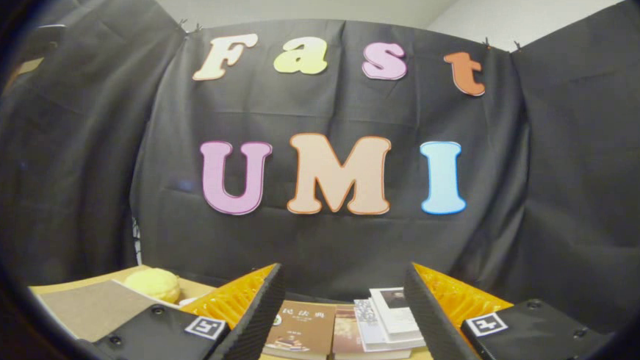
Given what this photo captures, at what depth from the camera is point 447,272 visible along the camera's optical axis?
0.765m

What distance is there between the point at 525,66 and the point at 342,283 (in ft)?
4.754

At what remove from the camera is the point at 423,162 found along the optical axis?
0.842 metres

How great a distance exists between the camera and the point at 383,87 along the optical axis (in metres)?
0.885

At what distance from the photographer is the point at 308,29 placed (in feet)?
3.143

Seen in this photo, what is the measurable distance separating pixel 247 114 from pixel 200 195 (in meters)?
0.421

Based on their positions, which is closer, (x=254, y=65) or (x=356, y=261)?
(x=356, y=261)

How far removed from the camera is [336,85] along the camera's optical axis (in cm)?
90.4

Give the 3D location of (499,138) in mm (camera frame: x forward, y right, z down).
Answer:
(791, 741, -198)

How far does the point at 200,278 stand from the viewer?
85.6 cm

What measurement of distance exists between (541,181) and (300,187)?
990 millimetres

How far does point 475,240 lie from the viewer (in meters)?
0.776

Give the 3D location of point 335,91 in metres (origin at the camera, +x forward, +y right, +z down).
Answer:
(0.902, 0.054, -0.404)

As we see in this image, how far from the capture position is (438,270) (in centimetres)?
77.3

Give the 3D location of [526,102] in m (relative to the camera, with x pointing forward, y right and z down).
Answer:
(0.771, 0.963, -0.423)

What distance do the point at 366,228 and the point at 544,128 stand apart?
91.5 centimetres

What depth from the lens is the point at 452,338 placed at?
62mm

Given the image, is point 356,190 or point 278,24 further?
point 278,24

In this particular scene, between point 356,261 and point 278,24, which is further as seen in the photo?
point 278,24

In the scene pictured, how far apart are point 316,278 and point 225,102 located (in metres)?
0.910

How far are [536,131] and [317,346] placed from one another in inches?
47.40
